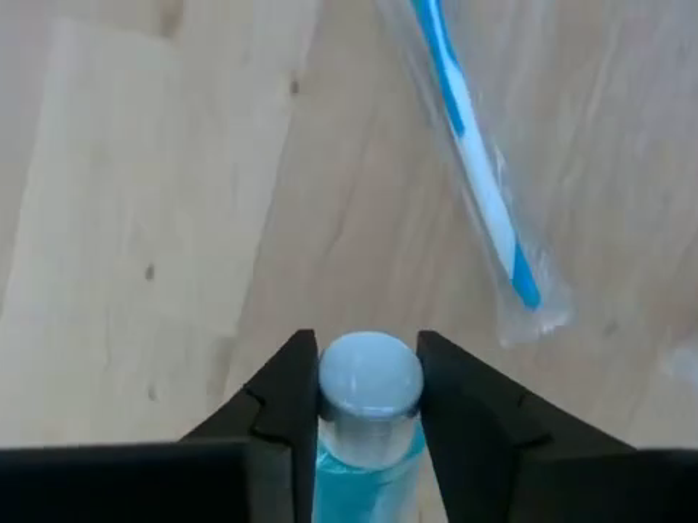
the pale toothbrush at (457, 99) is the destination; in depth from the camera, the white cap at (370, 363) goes farther
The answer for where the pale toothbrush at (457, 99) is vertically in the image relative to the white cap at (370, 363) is up.
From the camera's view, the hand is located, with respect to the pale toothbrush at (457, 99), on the left.
